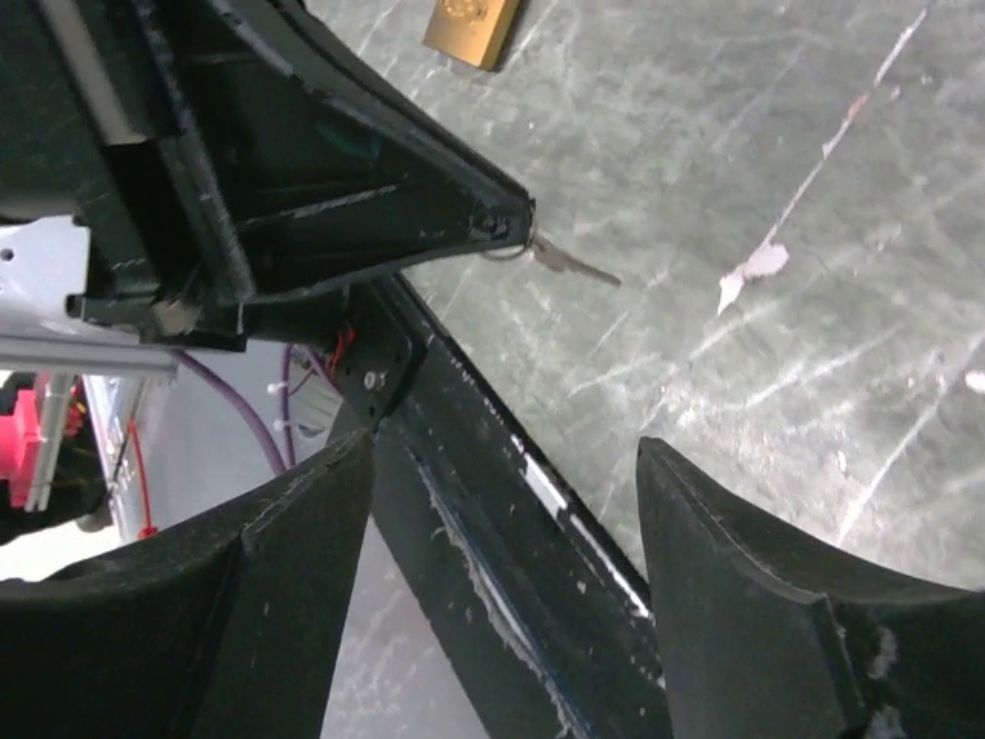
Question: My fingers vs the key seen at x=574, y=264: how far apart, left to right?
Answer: 1.1in right

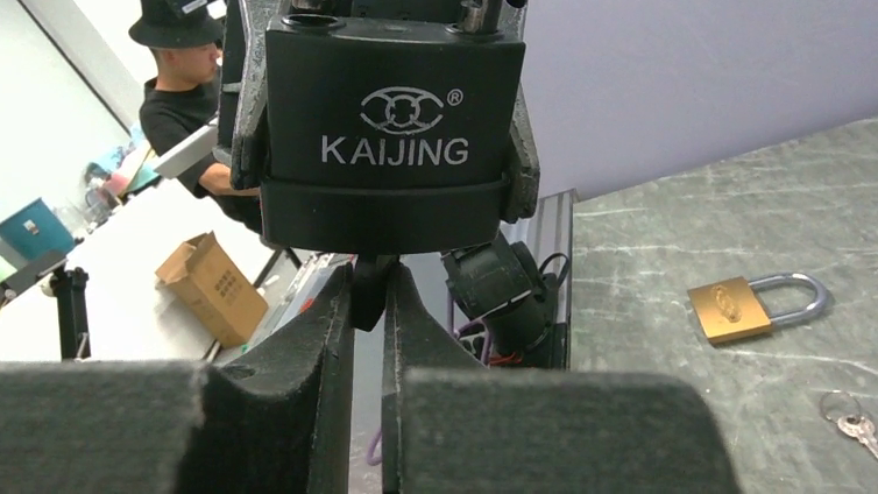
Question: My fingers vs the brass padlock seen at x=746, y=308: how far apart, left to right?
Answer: 12.6in right

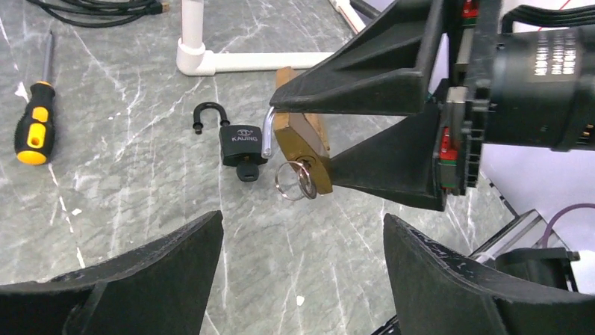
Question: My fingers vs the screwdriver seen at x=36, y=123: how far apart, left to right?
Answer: 10.7in left

